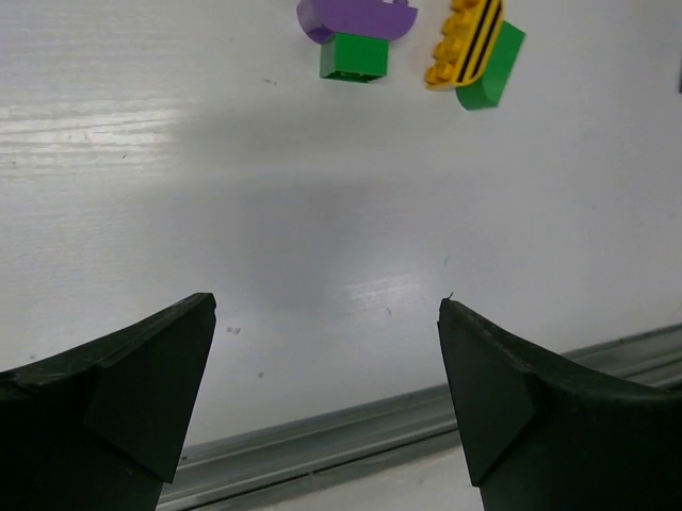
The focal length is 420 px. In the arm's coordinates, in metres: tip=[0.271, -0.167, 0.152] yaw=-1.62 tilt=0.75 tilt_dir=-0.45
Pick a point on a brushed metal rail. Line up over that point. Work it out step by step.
Brushed metal rail: pixel (224, 468)
Where the gripper would land: (261, 244)
Gap right in the picture ~ -0.031 m
Gap up in the picture ~ -0.175 m
Picture right, in the arm's axes = (cos(yaw), sin(yaw)) = (cos(-1.62), sin(-1.62)) = (-0.049, -0.999)
Picture up, in the arm's axes = (-sin(yaw), cos(yaw)) = (0.999, -0.049)
Move = gap right * picture right + gap up * picture up = -0.031 * (-0.049, -0.999) + (-0.175) * (0.999, -0.049) = (-0.173, 0.040) m
Target = tip + move = (0.271, -0.167) + (-0.173, 0.040) = (0.098, -0.127) m
Distance to move = sqrt((-0.173)**2 + 0.040**2) = 0.178 m
Lined up to begin with (within 0.02 m)? 0.178 >= 0.02, so no
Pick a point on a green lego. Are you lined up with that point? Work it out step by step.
Green lego: pixel (482, 95)
Where the gripper would land: (261, 244)
Gap right in the picture ~ 0.135 m
Gap up in the picture ~ 0.095 m
Picture right, in the arm's axes = (cos(yaw), sin(yaw)) = (cos(-1.62), sin(-1.62)) = (-0.049, -0.999)
Picture up, in the arm's axes = (-sin(yaw), cos(yaw)) = (0.999, -0.049)
Move = gap right * picture right + gap up * picture up = 0.135 * (-0.049, -0.999) + 0.095 * (0.999, -0.049) = (0.088, -0.140) m
Target = tip + move = (0.271, -0.167) + (0.088, -0.140) = (0.359, -0.307) m
Distance to move = sqrt(0.088**2 + (-0.140)**2) = 0.165 m
Lined up (within 0.02 m)? 0.165 >= 0.02, so no
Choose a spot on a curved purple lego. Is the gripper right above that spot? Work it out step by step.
Curved purple lego: pixel (370, 18)
Where the gripper would land: (261, 244)
Gap right in the picture ~ 0.056 m
Gap up in the picture ~ 0.129 m
Picture right, in the arm's axes = (cos(yaw), sin(yaw)) = (cos(-1.62), sin(-1.62)) = (-0.049, -0.999)
Picture up, in the arm's axes = (-sin(yaw), cos(yaw)) = (0.999, -0.049)
Move = gap right * picture right + gap up * picture up = 0.056 * (-0.049, -0.999) + 0.129 * (0.999, -0.049) = (0.126, -0.062) m
Target = tip + move = (0.271, -0.167) + (0.126, -0.062) = (0.397, -0.229) m
Distance to move = sqrt(0.126**2 + (-0.062)**2) = 0.140 m
Lined up (within 0.02 m)? 0.140 >= 0.02, so no
